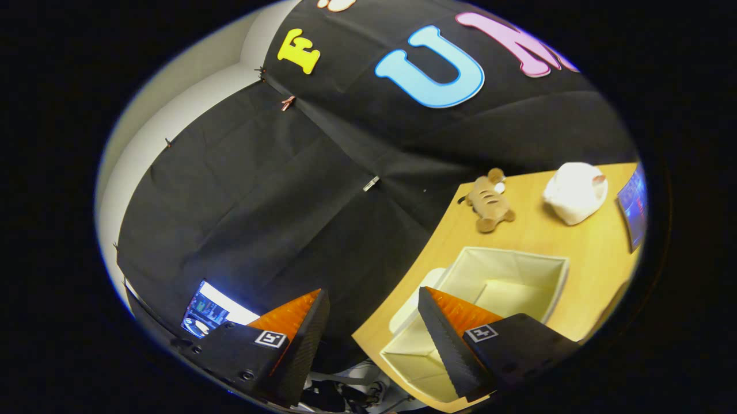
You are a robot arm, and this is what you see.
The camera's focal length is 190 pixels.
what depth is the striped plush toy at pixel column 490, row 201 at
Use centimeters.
Around 47 centimeters.
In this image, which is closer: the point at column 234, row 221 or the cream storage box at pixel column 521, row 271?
Should be the cream storage box at pixel column 521, row 271.
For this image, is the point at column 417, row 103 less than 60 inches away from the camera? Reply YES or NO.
YES.
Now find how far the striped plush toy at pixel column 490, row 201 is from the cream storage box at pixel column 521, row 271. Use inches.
That's roughly 11 inches.
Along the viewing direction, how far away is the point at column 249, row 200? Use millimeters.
It's roughly 752 millimeters from the lens.
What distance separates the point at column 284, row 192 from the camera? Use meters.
Maybe 0.83 meters.
